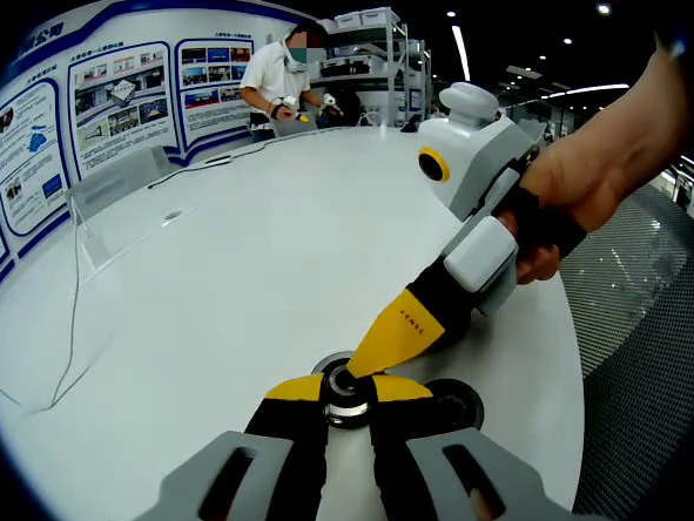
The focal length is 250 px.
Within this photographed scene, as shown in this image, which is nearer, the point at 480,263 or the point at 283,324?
the point at 480,263

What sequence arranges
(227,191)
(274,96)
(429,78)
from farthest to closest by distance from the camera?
1. (429,78)
2. (274,96)
3. (227,191)

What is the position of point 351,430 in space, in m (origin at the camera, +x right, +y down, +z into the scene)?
(0.003, 0.093, 0.114)

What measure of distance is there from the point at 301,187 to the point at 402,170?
0.232 meters

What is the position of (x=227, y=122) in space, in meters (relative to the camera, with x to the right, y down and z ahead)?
(-1.203, -1.389, 2.012)

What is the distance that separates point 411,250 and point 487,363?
5.67 inches

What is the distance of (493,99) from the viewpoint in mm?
122

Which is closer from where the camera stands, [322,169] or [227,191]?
[227,191]

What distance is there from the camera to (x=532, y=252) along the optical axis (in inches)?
4.69

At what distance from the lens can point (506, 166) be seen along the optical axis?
0.377ft

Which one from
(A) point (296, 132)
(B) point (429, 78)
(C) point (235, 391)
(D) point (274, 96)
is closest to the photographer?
(C) point (235, 391)

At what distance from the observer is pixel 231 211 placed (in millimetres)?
369

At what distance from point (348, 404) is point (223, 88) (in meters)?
2.731

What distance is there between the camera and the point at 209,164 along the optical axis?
74.9 centimetres

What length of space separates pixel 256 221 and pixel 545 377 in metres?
0.370

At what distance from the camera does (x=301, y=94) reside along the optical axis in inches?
55.60

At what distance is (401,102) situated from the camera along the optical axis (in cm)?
272.4

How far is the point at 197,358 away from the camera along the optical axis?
0.150 meters

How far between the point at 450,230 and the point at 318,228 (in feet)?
0.542

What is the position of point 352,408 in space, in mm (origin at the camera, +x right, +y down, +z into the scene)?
(3, 75, 109)

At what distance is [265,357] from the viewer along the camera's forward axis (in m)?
0.155

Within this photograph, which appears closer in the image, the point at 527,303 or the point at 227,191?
the point at 527,303

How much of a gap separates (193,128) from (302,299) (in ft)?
7.808
